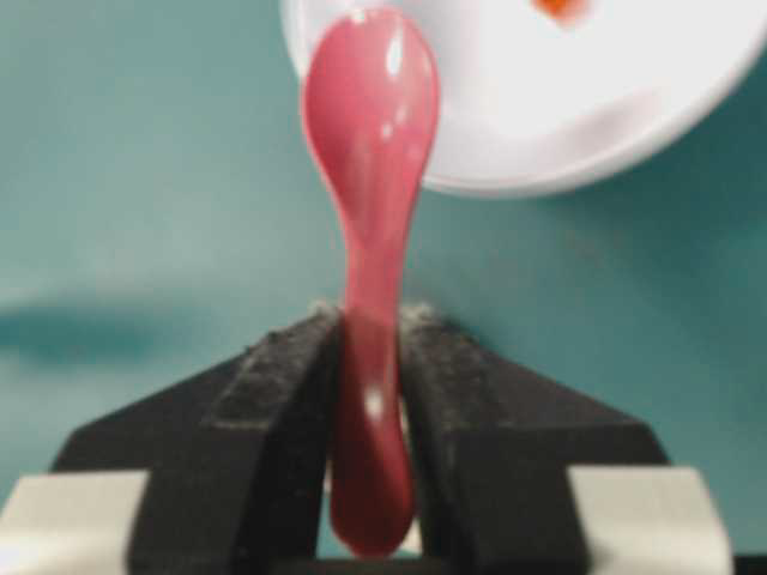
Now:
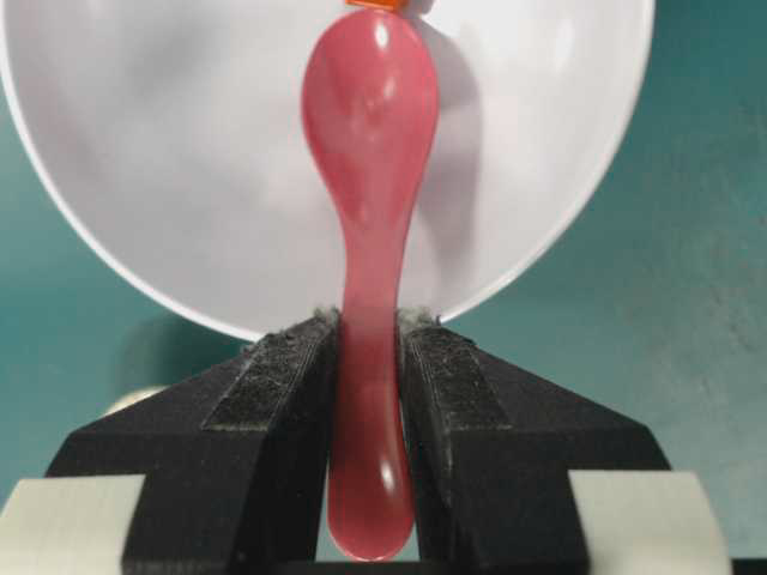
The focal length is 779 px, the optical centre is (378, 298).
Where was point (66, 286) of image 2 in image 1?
[290, 257]
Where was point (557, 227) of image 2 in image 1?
[726, 68]
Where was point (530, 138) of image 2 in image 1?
[698, 46]
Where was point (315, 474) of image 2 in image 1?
on the gripper
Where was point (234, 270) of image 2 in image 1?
[444, 162]
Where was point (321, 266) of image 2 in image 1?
[517, 162]
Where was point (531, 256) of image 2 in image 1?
[704, 94]
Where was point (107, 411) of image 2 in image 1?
hidden
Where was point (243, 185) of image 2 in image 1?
[452, 125]
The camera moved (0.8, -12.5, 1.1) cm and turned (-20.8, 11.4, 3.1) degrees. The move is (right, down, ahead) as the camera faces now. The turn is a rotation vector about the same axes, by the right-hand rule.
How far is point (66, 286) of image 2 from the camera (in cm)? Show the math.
In image 1: (290, 257)
Lens distortion: small
Corrected for the turn = (290, 257) rotated by (20.8, -11.4, -3.1) degrees = (98, -46)
Disparity in y = -46 - 286 = -332 px
Pixels from centre = -46 - 298 = -344 px
Depth = (focal length × move down - pixels from centre × move ahead) / disparity = (779 × (-12.5) - (-344) × 1.1) / (-332) = (-9737.5 - (-378.4)) / (-332) = -9359.1 / (-332) = 28.2 cm
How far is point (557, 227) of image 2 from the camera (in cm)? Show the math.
In image 1: (726, 68)
Lens distortion: small
Corrected for the turn = (726, 68) rotated by (20.8, -11.4, -3.1) degrees = (578, -280)
Disparity in y = -280 - 227 = -507 px
Pixels from centre = -280 - 298 = -578 px
Depth = (focal length × move down - pixels from centre × move ahead) / disparity = (779 × (-12.5) - (-578) × 1.1) / (-507) = (-9737.5 - (-635.8)) / (-507) = -9101.7 / (-507) = 18.0 cm
